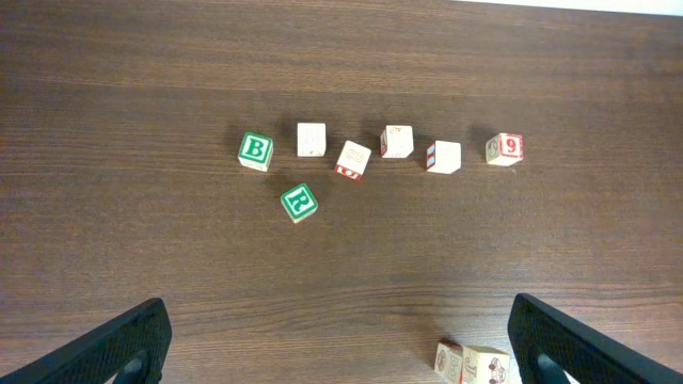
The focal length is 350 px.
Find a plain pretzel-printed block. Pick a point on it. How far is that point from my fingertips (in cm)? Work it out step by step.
Where the fingertips would meet: at (339, 315), depth ≈ 9.5 cm
Plain pretzel-printed block: at (506, 144), depth ≈ 41.5 cm
Forward = object depth − fingertip depth = 41.5 − 9.5 = 32.0 cm
Right of the fingertips ≈ 19.7 cm
Down from the fingertips ≈ -9.2 cm
Straight-line distance = √(forward² + right² + down²) = √(32.0² + 19.7² + (-9.2)²) = 38.7 cm
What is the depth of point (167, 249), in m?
0.365
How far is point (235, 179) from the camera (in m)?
0.391
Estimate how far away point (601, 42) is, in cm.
51.2
